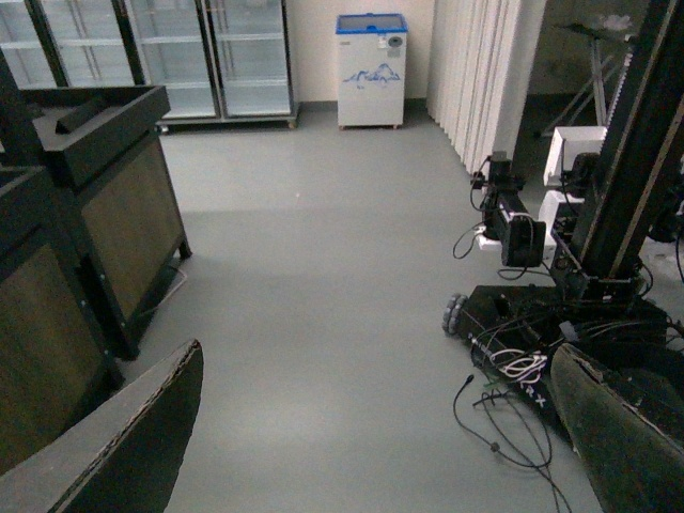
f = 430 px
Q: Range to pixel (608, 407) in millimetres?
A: Approximately 81 millimetres
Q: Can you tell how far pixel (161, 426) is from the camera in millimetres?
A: Approximately 80 millimetres
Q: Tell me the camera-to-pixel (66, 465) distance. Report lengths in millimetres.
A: Approximately 63 millimetres
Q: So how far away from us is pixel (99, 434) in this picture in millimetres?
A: Approximately 69 millimetres
